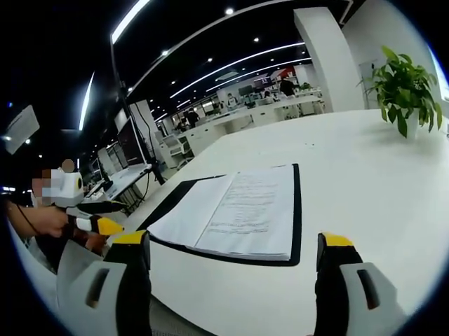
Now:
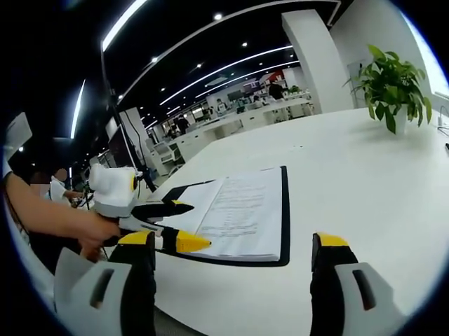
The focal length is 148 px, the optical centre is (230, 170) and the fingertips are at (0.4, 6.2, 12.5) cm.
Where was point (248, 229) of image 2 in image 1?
[259, 227]
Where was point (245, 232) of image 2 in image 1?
[256, 229]
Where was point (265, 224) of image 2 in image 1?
[277, 222]
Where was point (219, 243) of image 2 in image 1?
[229, 240]
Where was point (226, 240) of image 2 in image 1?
[236, 237]
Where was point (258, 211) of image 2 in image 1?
[270, 209]
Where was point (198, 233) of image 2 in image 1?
[208, 229]
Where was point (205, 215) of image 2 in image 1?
[215, 210]
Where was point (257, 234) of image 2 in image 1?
[268, 232]
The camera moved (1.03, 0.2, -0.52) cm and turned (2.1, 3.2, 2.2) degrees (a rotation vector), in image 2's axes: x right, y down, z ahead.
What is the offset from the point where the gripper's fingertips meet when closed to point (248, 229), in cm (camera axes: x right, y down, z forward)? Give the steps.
Same point in image 1: (259, 227)
Lens distortion: small
Corrected for the turn = (259, 227) rotated by (-2.1, -3.2, -2.2) degrees = (253, 232)
Shift in x = 253 − 248 = 5 px, too small to triangulate
Depth by eye ≈ 26.2 cm
Right of the camera ≈ 3.4 cm
Down from the camera ≈ 11.1 cm
From the fingertips = (right, down, depth) − fingertips = (3.4, 11.1, 26.2) − (0.4, 6.2, 12.5) = (3.0, 4.9, 13.7) cm
Between the fingers? no
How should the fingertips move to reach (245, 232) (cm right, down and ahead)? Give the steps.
Same point in image 1: (256, 229)
Lens distortion: small
Corrected for the turn = (256, 229) rotated by (-2.1, -3.2, -2.2) degrees = (250, 234)
Shift in x = 250 − 245 = 5 px, too small to triangulate
Depth by eye ≈ 25.9 cm
Right of the camera ≈ 2.9 cm
Down from the camera ≈ 11.4 cm
From the fingertips = (right, down, depth) − fingertips = (2.9, 11.4, 25.9) − (0.4, 6.2, 12.5) = (2.5, 5.2, 13.4) cm
Between the fingers? no
